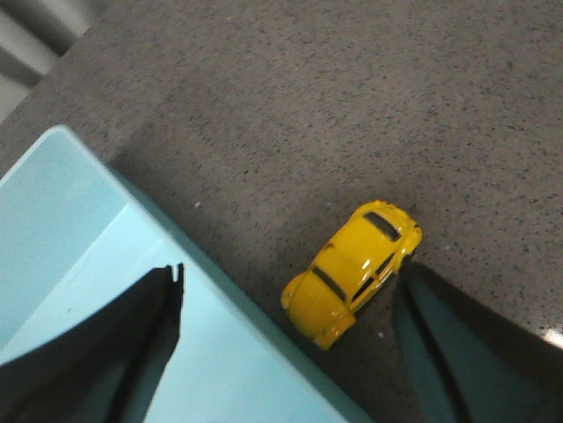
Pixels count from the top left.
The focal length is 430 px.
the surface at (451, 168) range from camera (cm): 30.5
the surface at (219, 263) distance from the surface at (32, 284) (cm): 15.1
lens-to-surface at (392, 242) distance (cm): 26.7
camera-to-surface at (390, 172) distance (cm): 31.8
